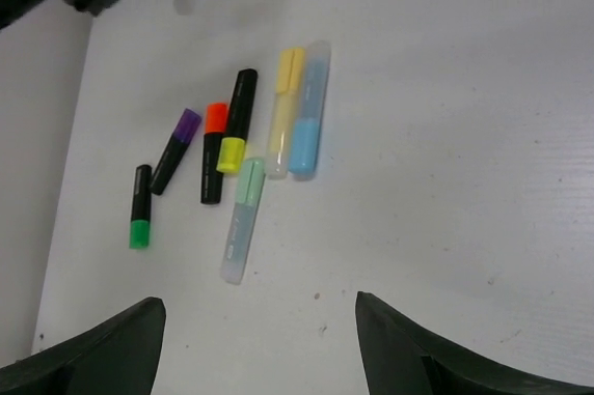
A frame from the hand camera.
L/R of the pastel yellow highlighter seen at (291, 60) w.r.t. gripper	right
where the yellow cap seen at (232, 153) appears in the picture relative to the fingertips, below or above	above
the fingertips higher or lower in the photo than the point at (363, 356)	higher
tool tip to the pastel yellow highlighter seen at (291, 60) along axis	28 cm
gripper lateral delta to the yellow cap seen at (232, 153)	left: 3 cm
